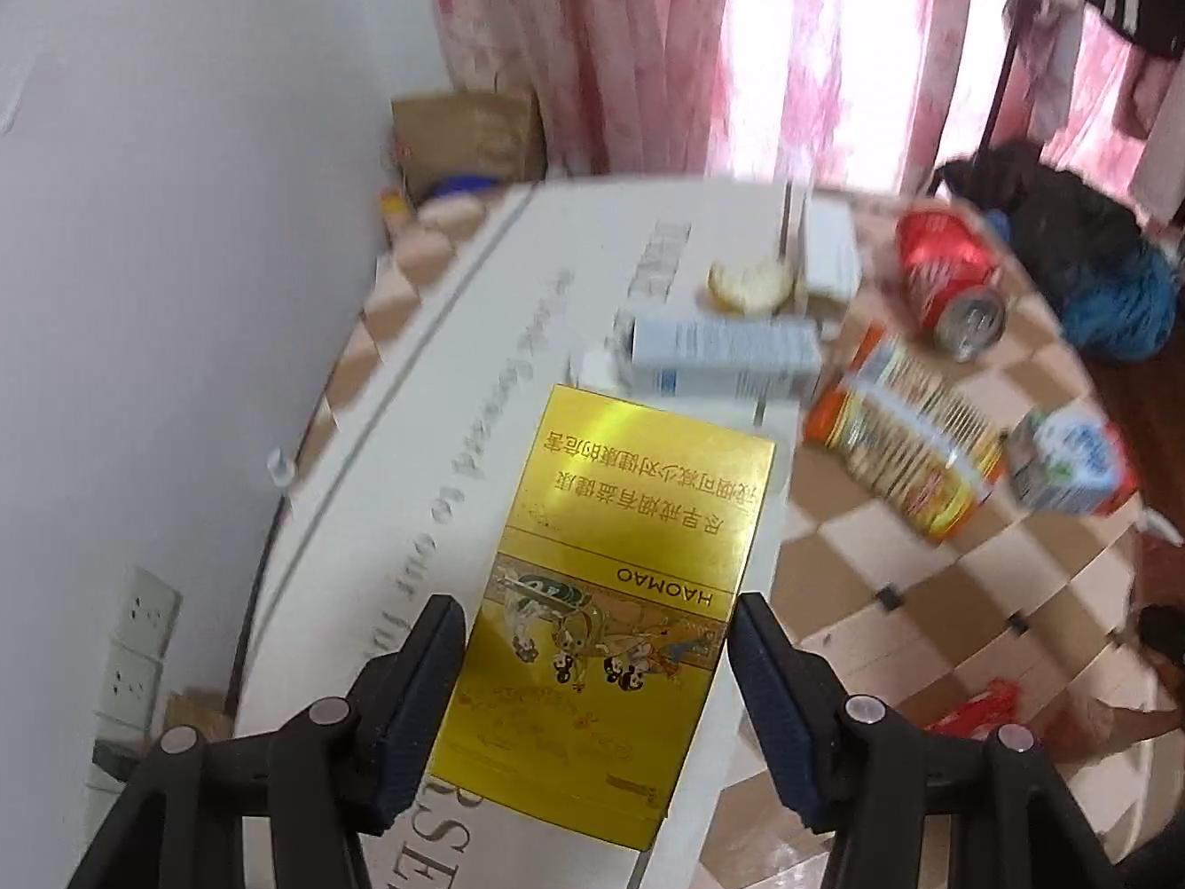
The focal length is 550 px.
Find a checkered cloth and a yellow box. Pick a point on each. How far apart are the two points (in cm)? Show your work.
Checkered cloth: at (1021, 596), depth ≈ 22.4 cm
Yellow box: at (622, 556), depth ≈ 11.2 cm
Offset in the image plane ≈ 23.6 cm
Depth offset = 22.4 - 11.2 = 11.2 cm
Straight-line distance = √(offset in the image plane² + depth offset²) = √(23.6² + 11.2²) = 26.1 cm
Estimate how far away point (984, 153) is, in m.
0.818
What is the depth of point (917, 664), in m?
0.218
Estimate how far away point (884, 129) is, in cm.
81.6
